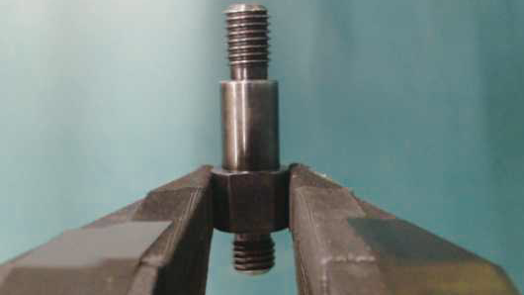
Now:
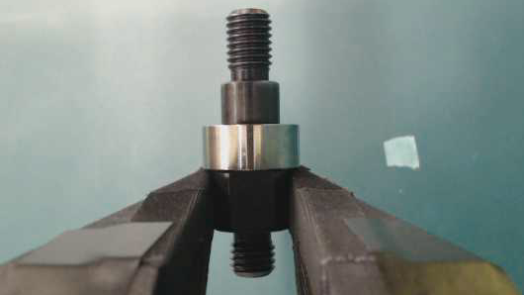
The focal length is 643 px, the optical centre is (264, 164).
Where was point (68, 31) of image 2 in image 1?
out of view
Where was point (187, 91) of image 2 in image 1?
out of view
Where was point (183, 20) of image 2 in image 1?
out of view
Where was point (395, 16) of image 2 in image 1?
out of view
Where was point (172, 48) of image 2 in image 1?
out of view
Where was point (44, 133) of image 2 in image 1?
out of view
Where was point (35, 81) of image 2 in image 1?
out of view
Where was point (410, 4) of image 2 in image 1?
out of view
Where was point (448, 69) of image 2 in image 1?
out of view
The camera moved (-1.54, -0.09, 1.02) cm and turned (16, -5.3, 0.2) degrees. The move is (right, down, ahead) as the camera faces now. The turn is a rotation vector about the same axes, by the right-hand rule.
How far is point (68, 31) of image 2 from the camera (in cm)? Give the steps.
Same point in image 1: out of view, so can't triangulate
Depth ~ 28.5 cm
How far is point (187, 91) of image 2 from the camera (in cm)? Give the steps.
Same point in image 1: out of view, so can't triangulate
Depth ~ 26.2 cm
